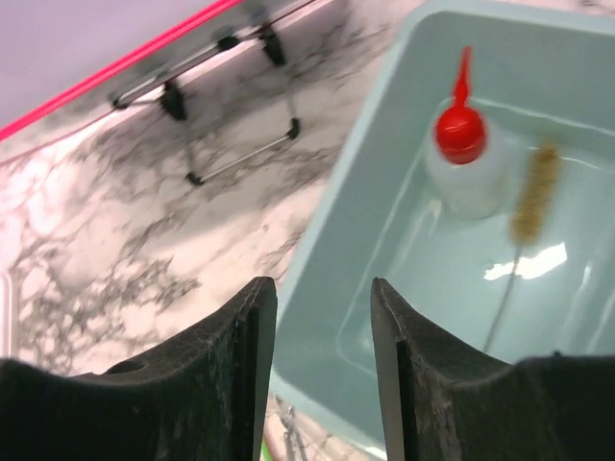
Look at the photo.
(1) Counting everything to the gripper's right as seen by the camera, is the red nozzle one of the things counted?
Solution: yes
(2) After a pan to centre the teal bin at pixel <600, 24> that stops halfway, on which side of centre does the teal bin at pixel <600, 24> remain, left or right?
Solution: right
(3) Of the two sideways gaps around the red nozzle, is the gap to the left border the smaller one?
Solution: no
